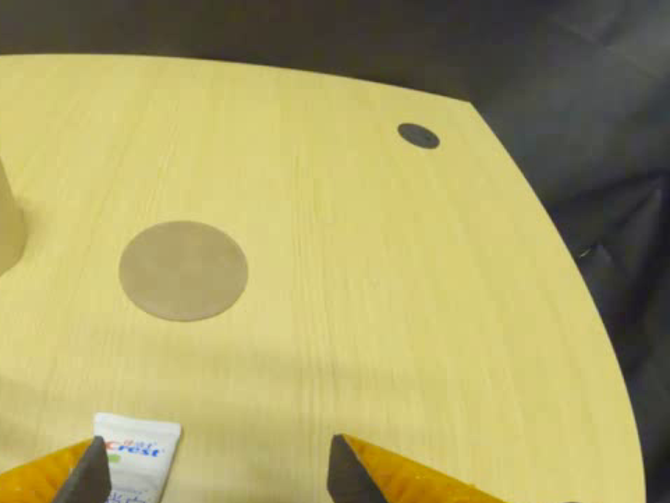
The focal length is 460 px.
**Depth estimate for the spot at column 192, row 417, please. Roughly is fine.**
23 cm.

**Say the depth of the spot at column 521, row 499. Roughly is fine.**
24 cm.

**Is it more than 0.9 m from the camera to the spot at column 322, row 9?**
No.

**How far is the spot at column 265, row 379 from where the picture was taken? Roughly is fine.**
26 cm.

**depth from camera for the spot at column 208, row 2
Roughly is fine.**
48 cm.

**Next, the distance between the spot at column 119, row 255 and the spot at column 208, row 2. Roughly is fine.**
42 cm.

